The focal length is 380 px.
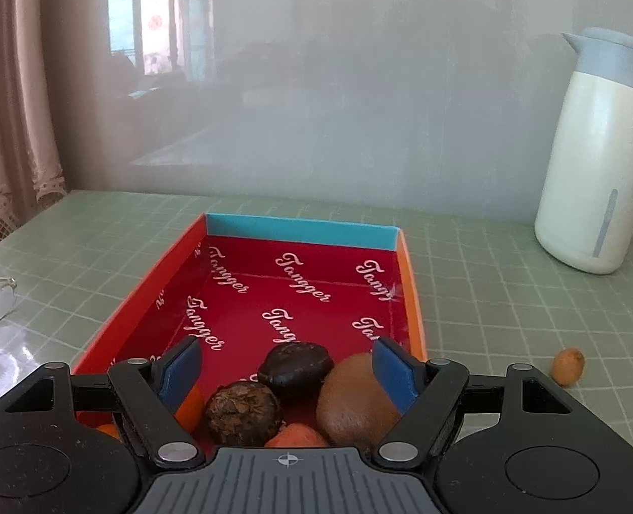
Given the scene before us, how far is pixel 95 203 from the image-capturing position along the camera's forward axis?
0.481 meters

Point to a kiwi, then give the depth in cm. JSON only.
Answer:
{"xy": [352, 406], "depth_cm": 16.9}

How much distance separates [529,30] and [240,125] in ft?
1.332

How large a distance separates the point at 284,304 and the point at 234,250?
0.221ft

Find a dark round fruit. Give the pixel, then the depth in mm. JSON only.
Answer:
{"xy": [296, 363], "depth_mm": 204}

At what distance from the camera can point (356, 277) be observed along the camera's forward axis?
323mm

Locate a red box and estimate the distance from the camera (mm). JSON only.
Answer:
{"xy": [208, 288], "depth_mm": 313}

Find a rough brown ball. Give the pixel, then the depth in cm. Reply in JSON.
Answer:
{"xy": [243, 414], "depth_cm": 17.5}

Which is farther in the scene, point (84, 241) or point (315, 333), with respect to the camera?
point (84, 241)

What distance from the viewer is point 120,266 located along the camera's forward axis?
338 mm

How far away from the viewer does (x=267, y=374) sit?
0.668 feet

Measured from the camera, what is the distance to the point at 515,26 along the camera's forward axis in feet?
1.147

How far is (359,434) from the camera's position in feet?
0.532

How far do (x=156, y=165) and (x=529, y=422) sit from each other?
582 mm

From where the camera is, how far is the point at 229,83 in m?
0.458

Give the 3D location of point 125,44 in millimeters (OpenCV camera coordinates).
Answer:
(-280, -321, 446)

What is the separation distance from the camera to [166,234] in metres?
0.398

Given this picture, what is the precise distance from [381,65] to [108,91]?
0.416m

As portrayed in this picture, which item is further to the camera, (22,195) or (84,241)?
(22,195)

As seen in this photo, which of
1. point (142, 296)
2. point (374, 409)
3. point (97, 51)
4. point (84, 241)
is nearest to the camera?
point (374, 409)

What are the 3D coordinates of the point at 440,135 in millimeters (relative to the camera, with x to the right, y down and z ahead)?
(158, -152, 441)

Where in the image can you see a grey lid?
(613,58)

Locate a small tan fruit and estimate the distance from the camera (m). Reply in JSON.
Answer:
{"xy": [568, 366], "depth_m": 0.212}
